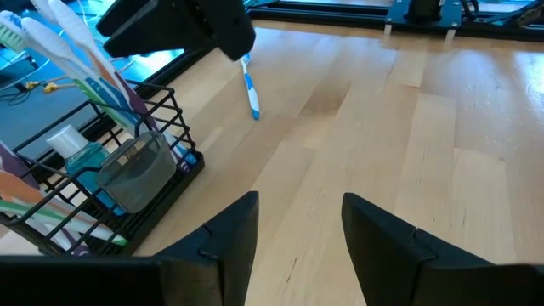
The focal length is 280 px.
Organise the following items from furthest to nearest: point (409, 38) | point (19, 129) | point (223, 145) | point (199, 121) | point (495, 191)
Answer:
1. point (19, 129)
2. point (409, 38)
3. point (199, 121)
4. point (223, 145)
5. point (495, 191)

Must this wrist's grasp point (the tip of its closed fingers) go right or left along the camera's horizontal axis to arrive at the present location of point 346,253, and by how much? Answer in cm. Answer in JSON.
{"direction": "right", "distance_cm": 5.2}

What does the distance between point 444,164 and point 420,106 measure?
4.07 inches

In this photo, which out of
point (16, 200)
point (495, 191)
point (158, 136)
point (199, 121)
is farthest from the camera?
point (199, 121)

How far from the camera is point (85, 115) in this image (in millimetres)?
426

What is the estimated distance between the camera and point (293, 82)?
0.437 m

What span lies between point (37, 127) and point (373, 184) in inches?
100.04

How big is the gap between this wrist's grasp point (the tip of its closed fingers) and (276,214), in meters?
0.166

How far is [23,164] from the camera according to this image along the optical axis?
0.210m

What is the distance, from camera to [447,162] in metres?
0.295

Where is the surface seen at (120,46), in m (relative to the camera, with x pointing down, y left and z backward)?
(-0.088, 0.124, -0.220)

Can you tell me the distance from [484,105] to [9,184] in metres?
0.488

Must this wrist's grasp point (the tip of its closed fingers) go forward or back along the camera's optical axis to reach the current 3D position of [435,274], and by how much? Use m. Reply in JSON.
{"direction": "back", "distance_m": 0.056}

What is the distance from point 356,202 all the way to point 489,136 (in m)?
0.315

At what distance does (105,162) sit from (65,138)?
2.21 inches

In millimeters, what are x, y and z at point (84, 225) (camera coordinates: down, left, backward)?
(55, 150, -214)

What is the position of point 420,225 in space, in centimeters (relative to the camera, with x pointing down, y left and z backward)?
(6.3, -13.2, -24.8)

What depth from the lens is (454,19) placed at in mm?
484

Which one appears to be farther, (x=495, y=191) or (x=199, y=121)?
(x=199, y=121)

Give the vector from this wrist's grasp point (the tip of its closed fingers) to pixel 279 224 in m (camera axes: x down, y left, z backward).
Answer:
(0.047, 0.006, -0.153)

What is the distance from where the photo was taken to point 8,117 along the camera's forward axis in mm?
2141

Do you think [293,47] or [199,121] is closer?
[199,121]

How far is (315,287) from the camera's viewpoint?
219 mm

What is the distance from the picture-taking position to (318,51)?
50.1 cm

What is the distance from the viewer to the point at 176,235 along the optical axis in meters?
0.264

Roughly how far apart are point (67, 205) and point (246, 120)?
0.224 m

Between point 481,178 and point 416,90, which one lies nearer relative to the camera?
point 481,178
